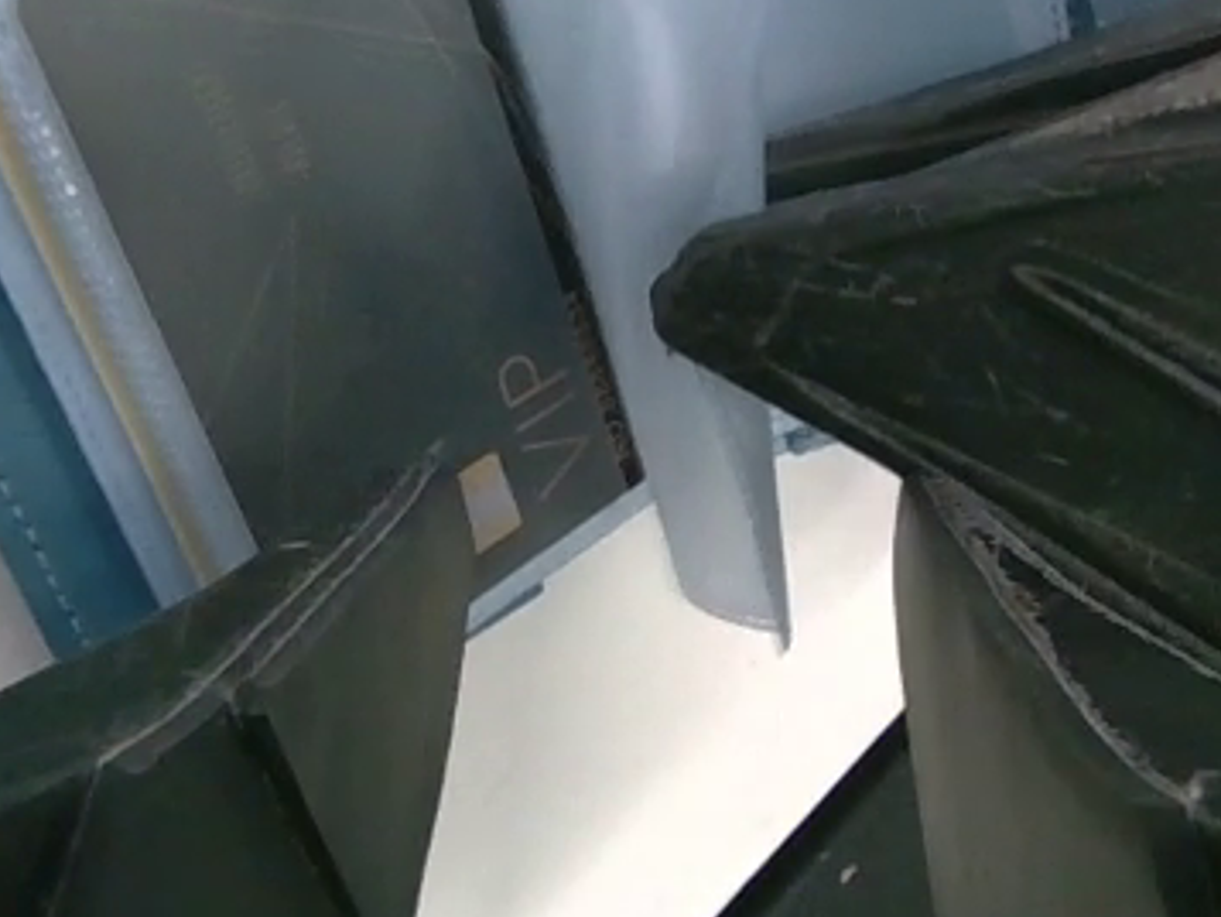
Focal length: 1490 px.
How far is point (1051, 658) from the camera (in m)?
0.09
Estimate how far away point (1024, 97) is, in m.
0.17
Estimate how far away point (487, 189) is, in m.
0.18
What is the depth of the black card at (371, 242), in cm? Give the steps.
Actual span ≈ 4.8 cm
Endpoints: (155, 316), (540, 186)
Span in pixels = √((540 - 155)² + (316 - 186)²) = 406 px
Distance from the camera = focal length · actual span / span in pixels = 1490 · 4.8 / 406 = 17.6 cm
